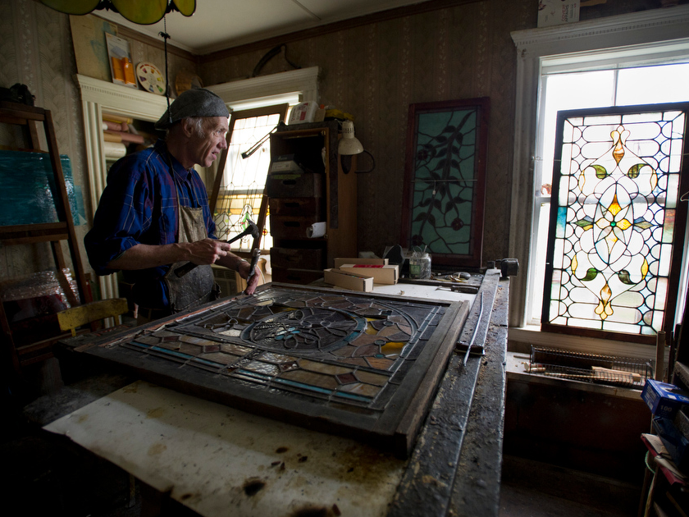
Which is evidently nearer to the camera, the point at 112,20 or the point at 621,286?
the point at 621,286

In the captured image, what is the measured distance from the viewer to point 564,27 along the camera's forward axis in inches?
105

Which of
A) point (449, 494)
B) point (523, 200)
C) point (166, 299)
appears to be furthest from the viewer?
point (523, 200)

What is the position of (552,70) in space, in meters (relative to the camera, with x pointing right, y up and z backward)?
(1.61, 1.46, -2.81)

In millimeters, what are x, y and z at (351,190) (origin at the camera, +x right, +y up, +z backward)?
(66, 608, -3301)

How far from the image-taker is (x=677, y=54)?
2.51 metres

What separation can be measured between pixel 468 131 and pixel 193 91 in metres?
2.08

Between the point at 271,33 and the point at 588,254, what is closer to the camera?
the point at 588,254

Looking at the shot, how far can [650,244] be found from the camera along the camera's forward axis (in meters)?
2.55

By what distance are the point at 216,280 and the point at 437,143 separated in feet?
9.42

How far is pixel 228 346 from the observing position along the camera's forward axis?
1.14m

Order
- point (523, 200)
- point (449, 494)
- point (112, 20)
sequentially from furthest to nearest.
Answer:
point (112, 20), point (523, 200), point (449, 494)

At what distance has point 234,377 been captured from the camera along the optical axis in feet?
3.12

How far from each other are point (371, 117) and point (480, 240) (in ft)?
5.01

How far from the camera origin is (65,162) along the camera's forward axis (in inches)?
130

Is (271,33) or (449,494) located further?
(271,33)

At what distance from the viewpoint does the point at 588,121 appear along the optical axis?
2668 millimetres

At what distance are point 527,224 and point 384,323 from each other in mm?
2149

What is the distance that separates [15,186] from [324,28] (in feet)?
9.60

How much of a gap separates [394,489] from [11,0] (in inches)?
169

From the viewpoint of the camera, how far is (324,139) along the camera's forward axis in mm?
3052

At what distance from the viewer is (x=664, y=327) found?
8.33 ft

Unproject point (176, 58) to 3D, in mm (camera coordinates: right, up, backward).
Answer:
(-1890, 2259, -4206)
